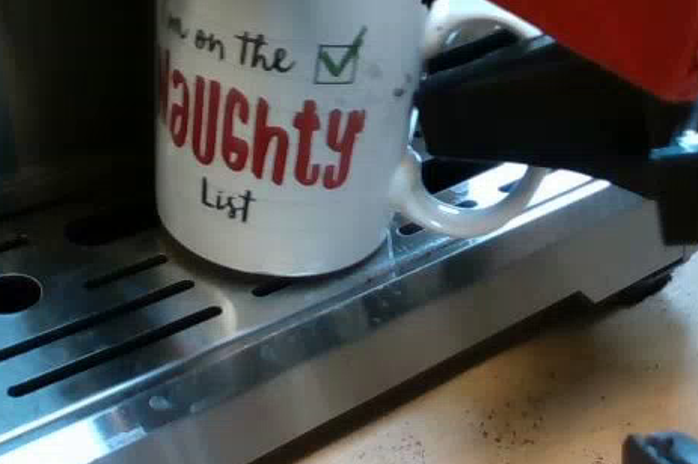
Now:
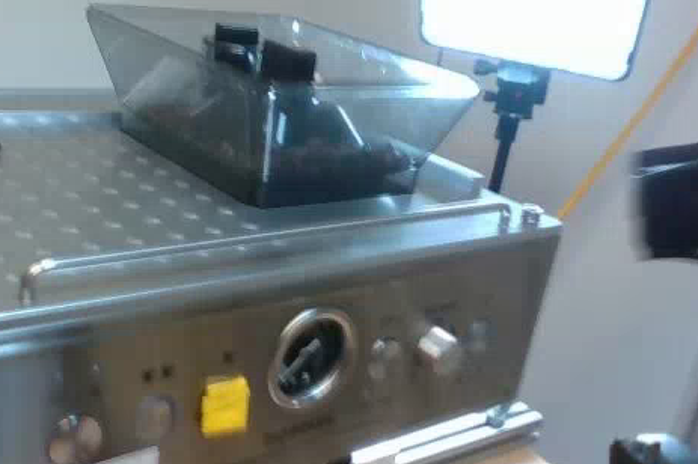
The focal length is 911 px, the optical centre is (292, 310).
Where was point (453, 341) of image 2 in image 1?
out of view
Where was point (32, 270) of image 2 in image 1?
out of view
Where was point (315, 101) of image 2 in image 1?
out of view
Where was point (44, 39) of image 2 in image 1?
out of view
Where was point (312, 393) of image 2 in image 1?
out of view
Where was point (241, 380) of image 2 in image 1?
out of view
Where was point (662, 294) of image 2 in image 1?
out of view
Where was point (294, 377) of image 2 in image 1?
out of view
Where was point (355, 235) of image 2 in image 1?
out of view
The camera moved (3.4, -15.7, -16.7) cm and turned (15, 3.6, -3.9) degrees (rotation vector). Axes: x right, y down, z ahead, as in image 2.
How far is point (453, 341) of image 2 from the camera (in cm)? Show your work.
Same point in image 1: out of view, so can't triangulate
Estimated depth ≈ 40.7 cm
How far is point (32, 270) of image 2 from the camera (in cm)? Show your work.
Same point in image 1: out of view, so can't triangulate
Estimated depth ≈ 28.8 cm
